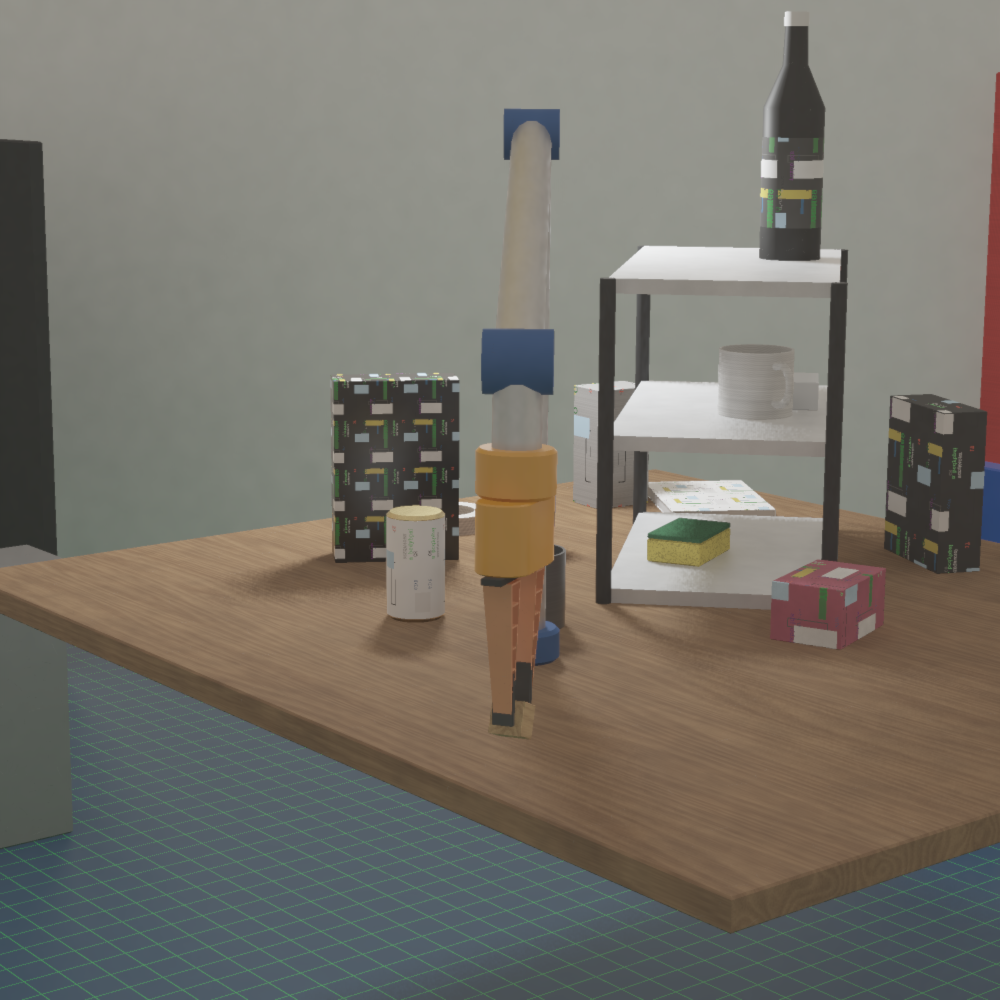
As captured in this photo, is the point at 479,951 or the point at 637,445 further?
the point at 479,951

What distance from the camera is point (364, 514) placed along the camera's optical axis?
2.713 metres

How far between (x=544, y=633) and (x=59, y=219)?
391.6 cm

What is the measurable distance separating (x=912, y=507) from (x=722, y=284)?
47.3 centimetres

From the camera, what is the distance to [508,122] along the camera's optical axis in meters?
2.229

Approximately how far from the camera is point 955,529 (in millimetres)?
2673

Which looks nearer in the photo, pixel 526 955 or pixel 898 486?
pixel 898 486

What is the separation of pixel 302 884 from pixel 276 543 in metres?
1.146

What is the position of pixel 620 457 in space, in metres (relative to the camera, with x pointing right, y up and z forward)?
(0.170, 0.060, 3.059)

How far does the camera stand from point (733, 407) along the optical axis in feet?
8.569

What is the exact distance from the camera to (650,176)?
18.866 feet

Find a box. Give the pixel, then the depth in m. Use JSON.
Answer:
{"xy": [805, 391], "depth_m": 2.672}

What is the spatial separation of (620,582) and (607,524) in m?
0.088

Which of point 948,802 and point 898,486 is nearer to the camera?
point 948,802

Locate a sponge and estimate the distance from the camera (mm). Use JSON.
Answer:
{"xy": [688, 542], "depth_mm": 2634}

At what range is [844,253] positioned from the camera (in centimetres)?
284.0

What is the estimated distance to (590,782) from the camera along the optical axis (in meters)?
1.895

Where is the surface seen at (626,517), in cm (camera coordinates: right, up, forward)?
(17.5, -2.4, 300.3)

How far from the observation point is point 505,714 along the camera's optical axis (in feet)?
5.837
